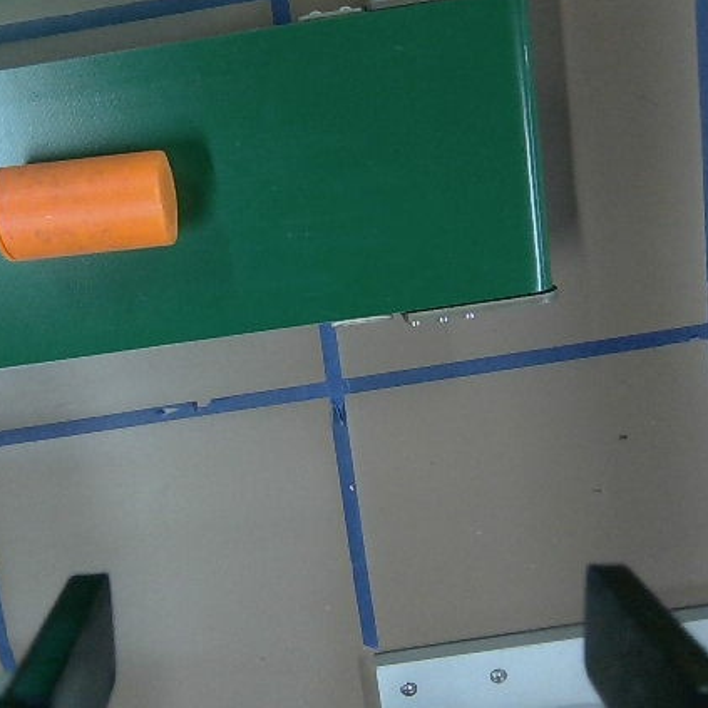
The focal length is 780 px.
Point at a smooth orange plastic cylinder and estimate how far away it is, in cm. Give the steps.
Location: (102, 205)
Opposite edges: (78, 160), (88, 253)
Size in the image = √((88 - 78)² + (253 - 160)²) = 94 px
Real size ≈ 4.4 cm
Depth = focal length · real size / size in the image = 780 · 4.4 / 94 = 36.5 cm
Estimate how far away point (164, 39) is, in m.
0.442
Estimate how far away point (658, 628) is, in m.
0.119
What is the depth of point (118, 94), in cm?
38.2
